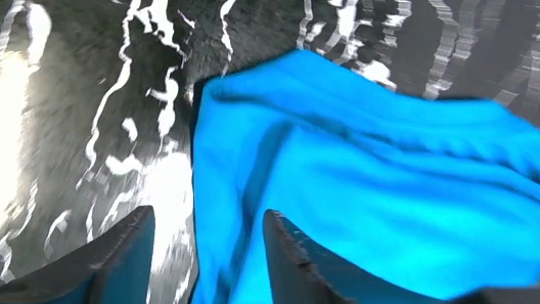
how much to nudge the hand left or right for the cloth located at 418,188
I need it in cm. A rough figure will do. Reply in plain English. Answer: The off-center distance of the cloth located at 418,188 from the gripper centerline is 12 cm to the right.
